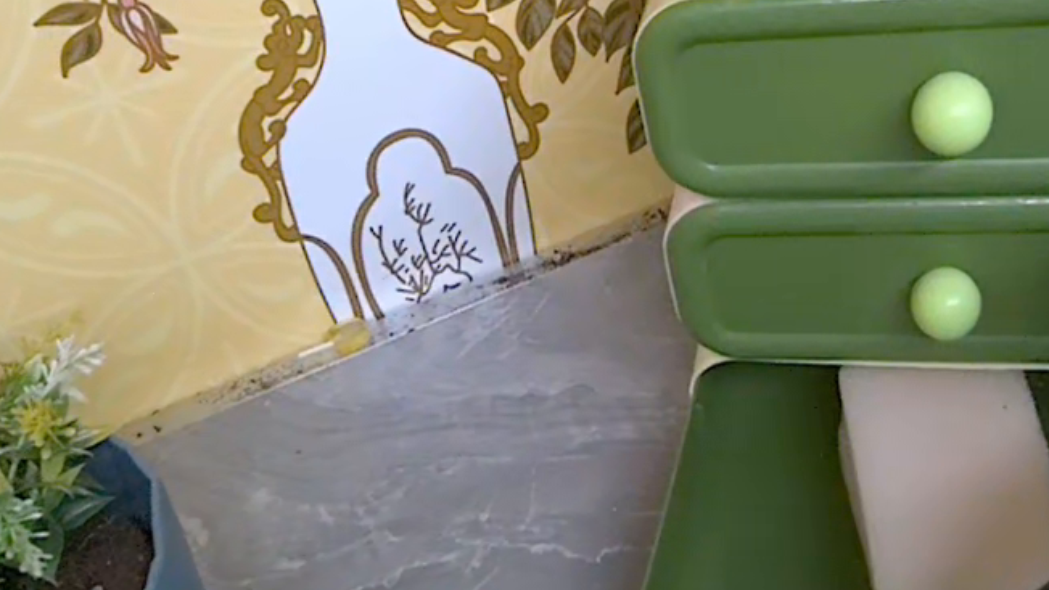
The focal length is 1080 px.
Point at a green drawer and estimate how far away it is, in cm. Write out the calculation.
Location: (789, 278)
Endpoints: (930, 201), (933, 360)
Size in pixels = √((933 − 930)² + (360 − 201)²) = 159 px
Actual size ≈ 5.3 cm
Depth = focal length × actual size / size in pixels = 1080 × 5.3 / 159 = 36.0 cm
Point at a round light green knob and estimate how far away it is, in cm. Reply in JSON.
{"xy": [950, 103], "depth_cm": 30.4}
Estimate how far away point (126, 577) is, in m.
0.353
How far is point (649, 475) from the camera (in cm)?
48.7
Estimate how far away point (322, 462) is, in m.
0.523
